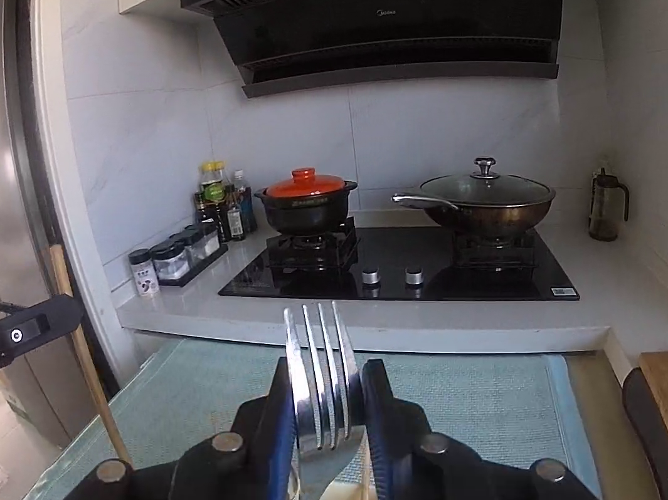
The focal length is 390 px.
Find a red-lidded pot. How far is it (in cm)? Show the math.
Location: (307, 203)
Edges: (263, 193), (347, 215)
Size in the image = sqrt((347 - 263)^2 + (215 - 193)^2) = 87 px
Real size ≈ 20.5 cm
Distance = focal length * real size / size in the image = 390 * 20.5 / 87 = 91.9 cm
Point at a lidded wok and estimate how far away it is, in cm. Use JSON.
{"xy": [485, 203], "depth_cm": 68.7}
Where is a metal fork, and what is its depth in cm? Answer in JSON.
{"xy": [321, 371], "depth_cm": 12.2}
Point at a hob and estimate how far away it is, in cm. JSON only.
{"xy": [397, 271], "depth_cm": 82.5}
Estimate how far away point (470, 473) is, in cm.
6.4
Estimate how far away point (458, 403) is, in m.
0.522
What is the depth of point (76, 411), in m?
1.017
